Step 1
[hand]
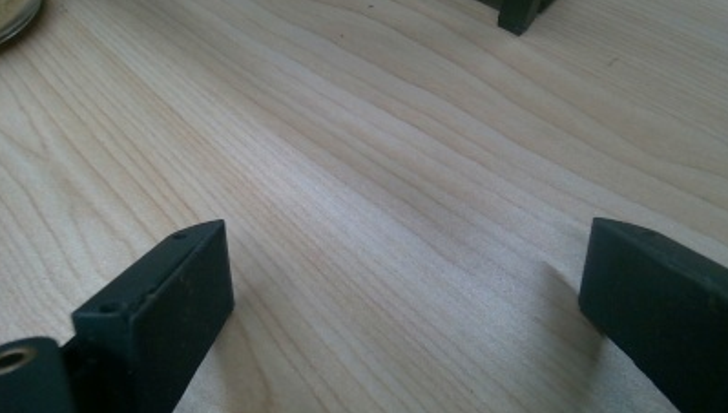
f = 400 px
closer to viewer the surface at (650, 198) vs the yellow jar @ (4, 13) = surface at (650, 198)
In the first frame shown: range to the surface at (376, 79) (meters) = 0.118
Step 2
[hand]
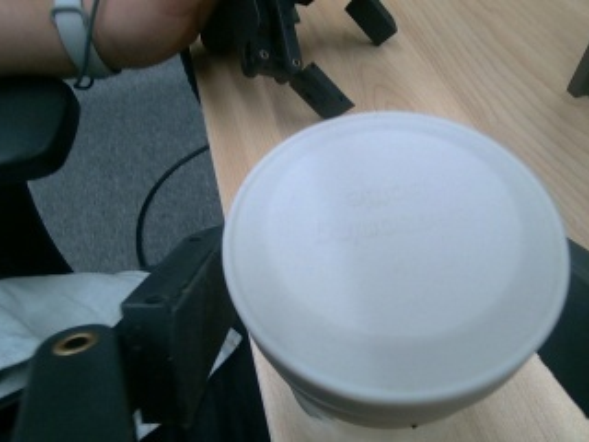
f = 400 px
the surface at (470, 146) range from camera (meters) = 0.081
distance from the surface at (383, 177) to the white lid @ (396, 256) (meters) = 0.018
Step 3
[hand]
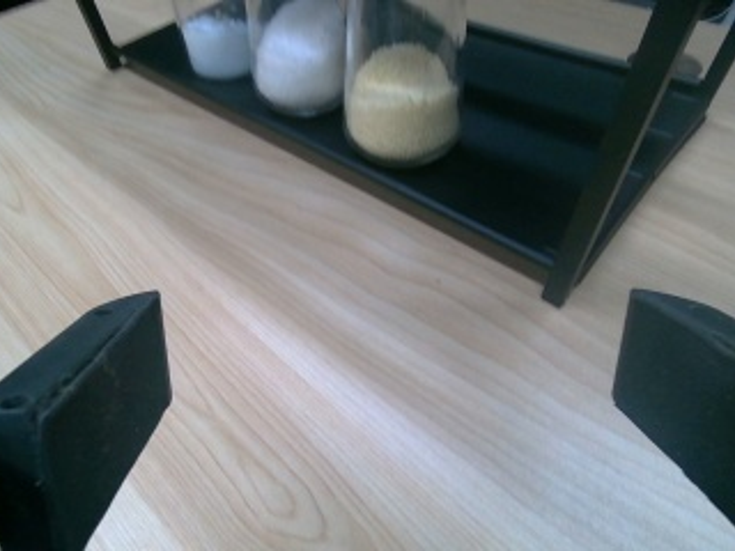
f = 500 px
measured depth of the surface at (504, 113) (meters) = 0.326
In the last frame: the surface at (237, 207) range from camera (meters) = 0.295
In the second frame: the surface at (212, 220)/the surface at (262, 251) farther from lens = surface at (212, 220)
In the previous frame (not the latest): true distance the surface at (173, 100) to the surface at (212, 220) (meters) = 0.463
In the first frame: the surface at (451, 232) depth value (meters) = 0.093
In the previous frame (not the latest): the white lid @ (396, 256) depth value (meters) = 0.068
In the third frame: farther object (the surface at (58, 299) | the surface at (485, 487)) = surface at (58, 299)
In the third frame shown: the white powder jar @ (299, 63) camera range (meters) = 0.299
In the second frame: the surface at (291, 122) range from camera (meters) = 0.275
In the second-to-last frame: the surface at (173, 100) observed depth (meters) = 1.191
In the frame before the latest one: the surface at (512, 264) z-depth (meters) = 0.065
